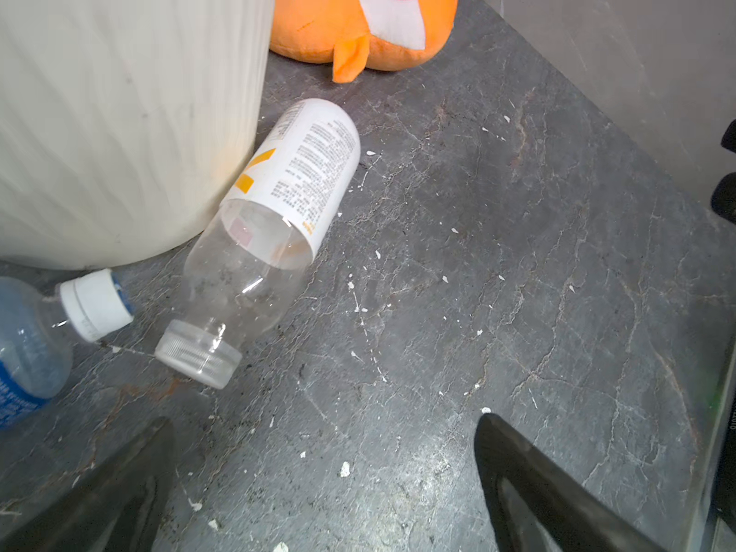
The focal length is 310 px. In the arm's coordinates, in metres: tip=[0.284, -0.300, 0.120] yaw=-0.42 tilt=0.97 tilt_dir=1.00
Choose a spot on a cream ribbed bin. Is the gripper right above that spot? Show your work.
Cream ribbed bin: pixel (54, 120)
Going straight down, the gripper lands at: (286, 438)
Offset right in the image ≈ -0.093 m
Offset up in the image ≈ 0.086 m
Image right, in the arm's axes = (cos(yaw), sin(yaw)) = (cos(-0.42), sin(-0.42)) = (0.913, -0.408)
Image up, in the arm's axes = (-sin(yaw), cos(yaw)) = (0.408, 0.913)
Move = offset right × image right + offset up × image up = -0.093 × (0.913, -0.408) + 0.086 × (0.408, 0.913) = (-0.050, 0.116) m
Target = tip + move = (0.284, -0.300) + (-0.050, 0.116) = (0.234, -0.184) m
Length of the move = √((-0.050)² + 0.116²) = 0.126 m
Lined up (within 0.02 m)? 0.126 ≥ 0.02, so no
